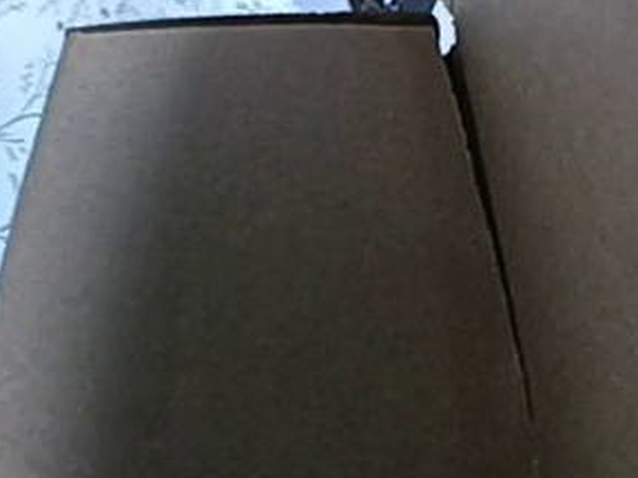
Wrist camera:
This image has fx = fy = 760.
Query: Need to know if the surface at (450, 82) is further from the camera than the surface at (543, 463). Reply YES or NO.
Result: YES
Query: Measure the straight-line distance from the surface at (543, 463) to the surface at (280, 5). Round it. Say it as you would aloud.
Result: Sixty-six centimetres
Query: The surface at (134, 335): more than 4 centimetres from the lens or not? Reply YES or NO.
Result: YES
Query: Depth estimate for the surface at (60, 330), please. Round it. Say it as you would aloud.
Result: Eight centimetres
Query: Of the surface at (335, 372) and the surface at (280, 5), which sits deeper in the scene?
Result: The surface at (280, 5)
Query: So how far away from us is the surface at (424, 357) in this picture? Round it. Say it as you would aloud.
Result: Seven centimetres
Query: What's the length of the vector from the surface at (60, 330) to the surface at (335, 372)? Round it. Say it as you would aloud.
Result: Three centimetres
